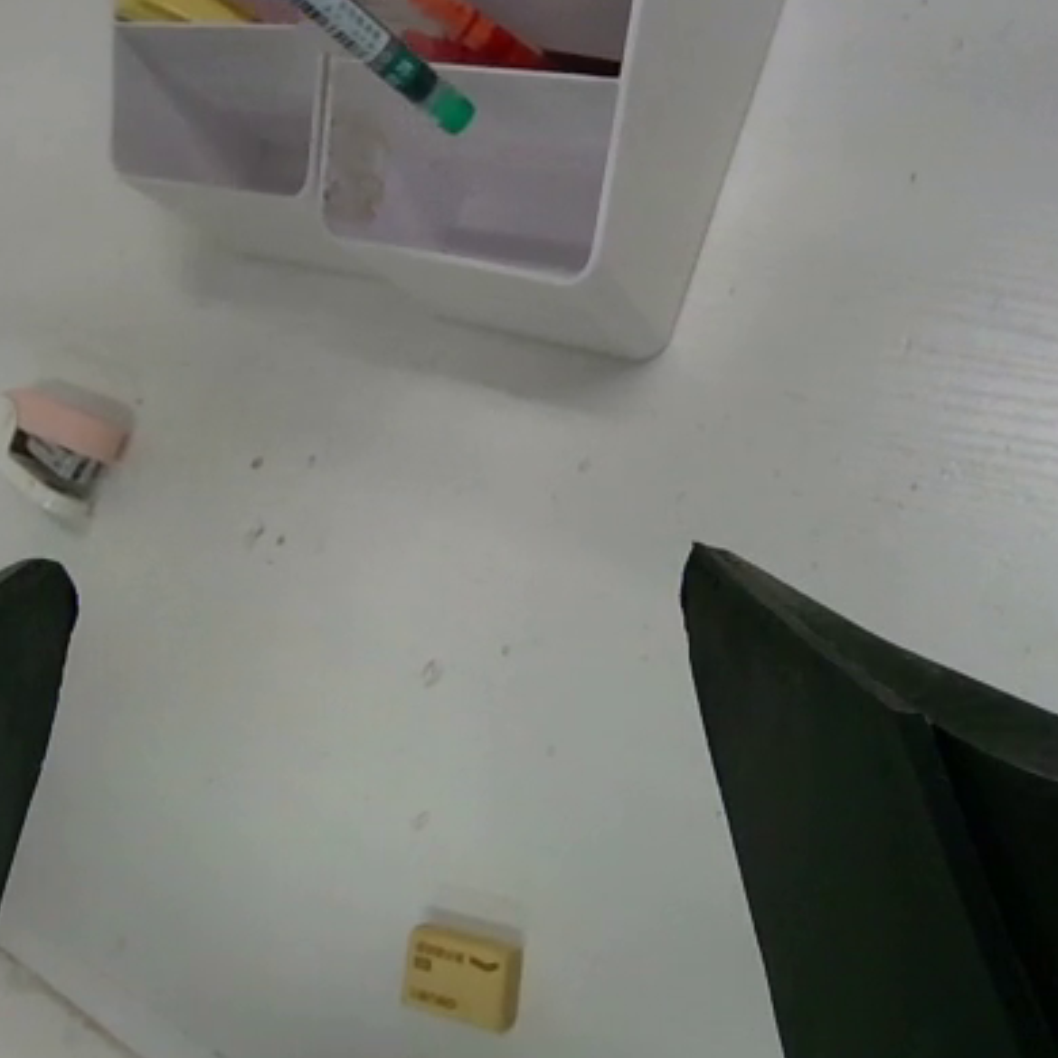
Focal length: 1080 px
Query: Figure out the length of the tiny tan eraser cube at x=465, y=975. (Unit: cm) Number only.
Result: 3.4
Query: need width of the tiny tan eraser cube at x=465, y=975
(Unit: cm) Number only.
Result: 2.2
Query: Give me the depth of the tiny tan eraser cube at x=465, y=975. (Unit: cm) Number only.
Result: 30.7
